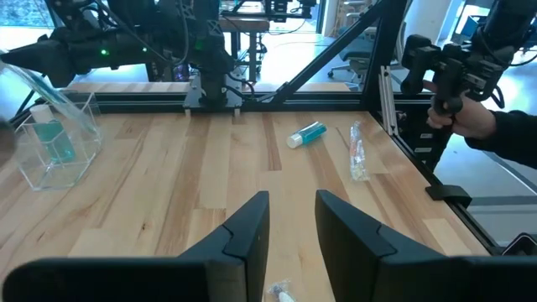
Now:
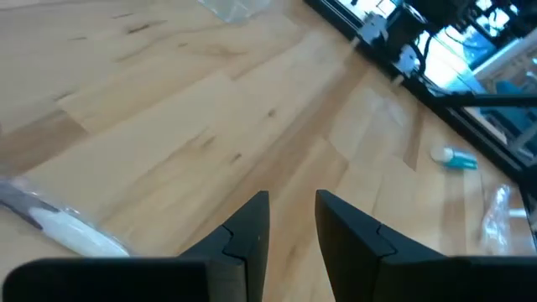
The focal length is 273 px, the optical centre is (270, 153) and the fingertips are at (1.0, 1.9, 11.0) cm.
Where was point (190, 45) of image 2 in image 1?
[48, 231]
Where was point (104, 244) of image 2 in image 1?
out of view
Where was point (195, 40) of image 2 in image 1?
[49, 224]
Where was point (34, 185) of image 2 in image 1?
out of view
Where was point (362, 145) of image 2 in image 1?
[231, 185]
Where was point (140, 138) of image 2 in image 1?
out of view
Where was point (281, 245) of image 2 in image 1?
out of view
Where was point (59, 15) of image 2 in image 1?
out of view
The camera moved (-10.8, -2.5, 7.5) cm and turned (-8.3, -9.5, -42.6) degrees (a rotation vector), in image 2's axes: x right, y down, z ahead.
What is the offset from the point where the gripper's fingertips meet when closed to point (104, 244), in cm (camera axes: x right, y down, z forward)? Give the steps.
Same point in image 1: out of view, so can't triangulate
Depth by eye ≈ 15.5 cm
Right of the camera ≈ -9.6 cm
Down from the camera ≈ 5.2 cm
Offset = (right, down, depth) - fingertips = (-9.6, 5.2, 15.5) - (1.0, 1.9, 11.0) = (-10.6, 3.3, 4.5) cm
Between the fingers? no
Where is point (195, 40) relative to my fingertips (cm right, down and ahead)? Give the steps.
Same point in image 1: (49, 224)
Lens distortion: small
Without the rotation = (49, 224) rotated by (8.3, 9.5, 42.6) degrees = (133, 45)
Shift in x = 133 - 195 = -62 px
Pixels from centre = 133 - 270 = -137 px
Depth = (focal length * move right - pixels from centre * move ahead) / shift = (273 * (-10.8) - (-137) * 7.5) / (-62) = (-2948.4 - (-1027.5)) / (-62) = -1920.9 / (-62) = 31.0 cm
Right of the camera = (x - centre x) * depth / focal length = (195 - 270) * 31.0 / 273 = -8.5 cm
Down from the camera = (y - centre y) * depth / focal length = (40 - 153) * 31.0 / 273 = -12.8 cm
Offset = (right, down, depth) - fingertips = (-8.5, -12.8, 31.0) - (1.0, 1.9, 11.0) = (-9.5, -14.7, 20.0) cm
Between the fingers? no
